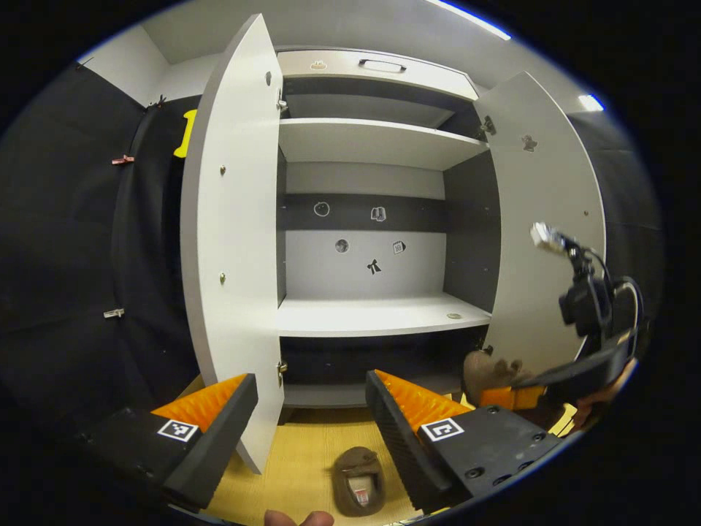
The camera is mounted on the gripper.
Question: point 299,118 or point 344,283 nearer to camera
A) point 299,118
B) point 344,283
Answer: A) point 299,118

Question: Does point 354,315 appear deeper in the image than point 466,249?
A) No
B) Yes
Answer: A) No

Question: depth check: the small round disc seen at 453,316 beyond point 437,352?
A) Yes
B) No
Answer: B) No

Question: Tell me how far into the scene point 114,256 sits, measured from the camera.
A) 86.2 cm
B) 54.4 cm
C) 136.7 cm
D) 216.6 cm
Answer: B) 54.4 cm

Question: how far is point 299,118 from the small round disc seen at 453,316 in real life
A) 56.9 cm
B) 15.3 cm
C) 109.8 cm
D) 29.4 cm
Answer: A) 56.9 cm

